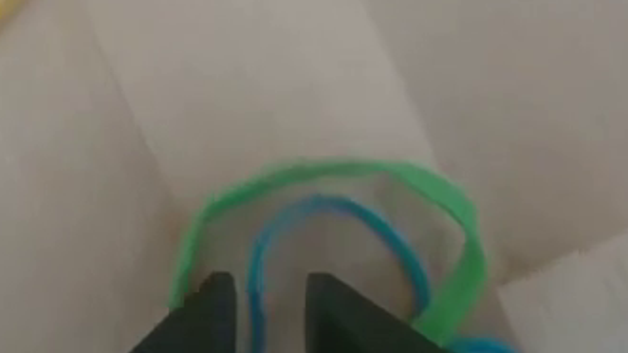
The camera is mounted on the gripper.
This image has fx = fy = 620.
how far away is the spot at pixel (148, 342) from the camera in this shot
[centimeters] 7.3 cm or so.
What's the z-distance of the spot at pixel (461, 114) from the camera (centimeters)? It's roughly 11.8 cm from the lens.
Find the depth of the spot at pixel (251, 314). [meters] I'd say 0.113 m.
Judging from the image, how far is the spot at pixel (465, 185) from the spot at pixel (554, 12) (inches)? Looks like 1.4 in.
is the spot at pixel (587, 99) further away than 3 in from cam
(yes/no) yes
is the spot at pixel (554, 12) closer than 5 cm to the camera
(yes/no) no
